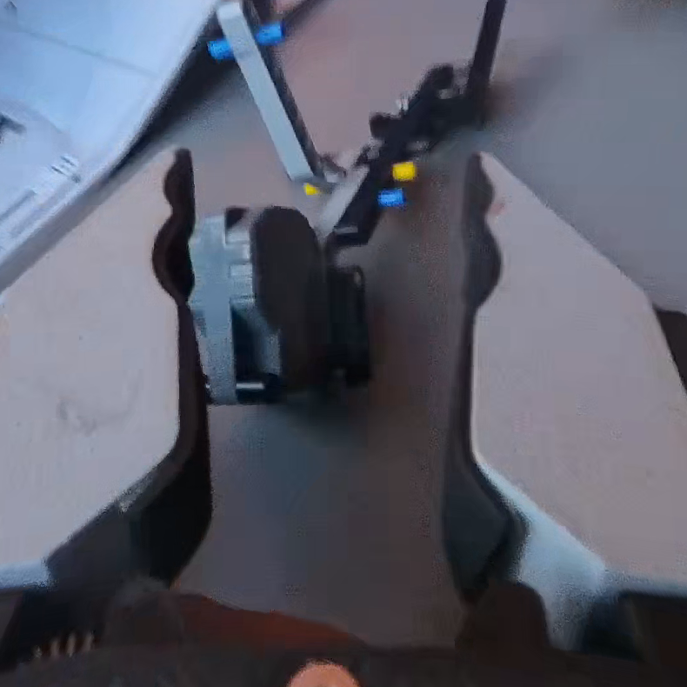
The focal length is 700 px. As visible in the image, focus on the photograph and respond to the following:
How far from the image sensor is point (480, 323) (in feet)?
0.298

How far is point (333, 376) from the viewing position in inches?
8.09

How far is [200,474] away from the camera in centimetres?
8.2

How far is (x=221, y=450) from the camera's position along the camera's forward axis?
194 millimetres

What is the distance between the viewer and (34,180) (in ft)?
0.803

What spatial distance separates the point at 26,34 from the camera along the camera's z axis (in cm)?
27.7

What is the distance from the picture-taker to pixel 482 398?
0.267ft

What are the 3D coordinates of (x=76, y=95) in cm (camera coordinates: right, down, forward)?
(-10.5, -10.0, 26.1)

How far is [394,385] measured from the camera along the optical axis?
0.204m

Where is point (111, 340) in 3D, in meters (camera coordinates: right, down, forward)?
(-0.029, -0.001, 0.087)

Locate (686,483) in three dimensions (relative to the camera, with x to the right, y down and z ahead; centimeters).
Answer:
(3.4, 1.3, 7.4)

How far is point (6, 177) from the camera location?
0.806 feet
